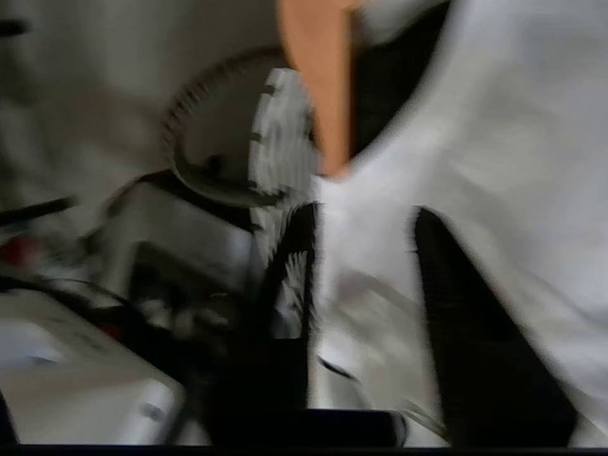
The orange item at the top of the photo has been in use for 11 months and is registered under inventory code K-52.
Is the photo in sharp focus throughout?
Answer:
No, it is blurry.
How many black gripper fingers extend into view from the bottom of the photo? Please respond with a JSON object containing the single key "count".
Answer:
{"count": 2}
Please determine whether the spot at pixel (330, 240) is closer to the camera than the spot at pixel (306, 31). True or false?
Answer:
false
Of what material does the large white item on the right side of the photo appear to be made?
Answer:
Fabric
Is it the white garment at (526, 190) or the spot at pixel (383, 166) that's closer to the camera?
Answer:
Closer: the white garment at (526, 190)
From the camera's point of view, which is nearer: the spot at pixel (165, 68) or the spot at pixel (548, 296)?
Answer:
It looks like the spot at pixel (548, 296) is nearer.
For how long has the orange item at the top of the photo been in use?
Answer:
The orange item has been in use for 11 months.
